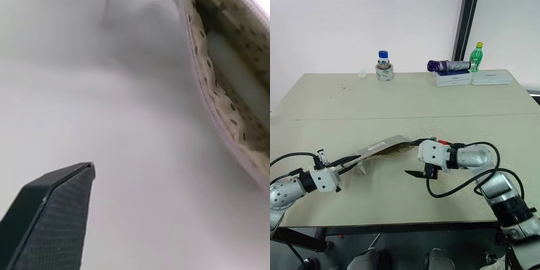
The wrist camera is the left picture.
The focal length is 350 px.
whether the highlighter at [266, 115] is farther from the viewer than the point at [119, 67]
No.
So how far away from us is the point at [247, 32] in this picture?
179 mm.
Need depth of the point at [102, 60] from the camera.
219 mm.
